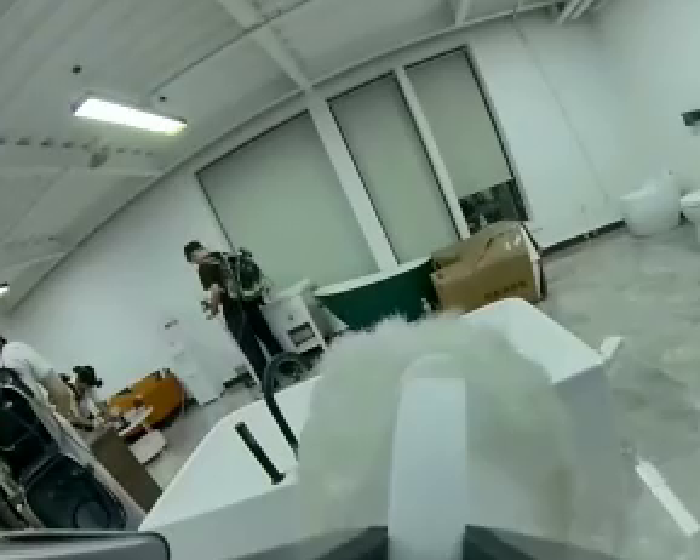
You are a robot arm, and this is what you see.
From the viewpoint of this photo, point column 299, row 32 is 126 inches away.
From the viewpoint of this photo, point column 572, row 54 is 137 inches away.
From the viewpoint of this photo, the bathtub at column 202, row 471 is 52 inches away.
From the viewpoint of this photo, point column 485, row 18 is 138 inches away.
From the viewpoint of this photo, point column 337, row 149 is 167 inches away.
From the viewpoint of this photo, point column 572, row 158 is 144 inches away.
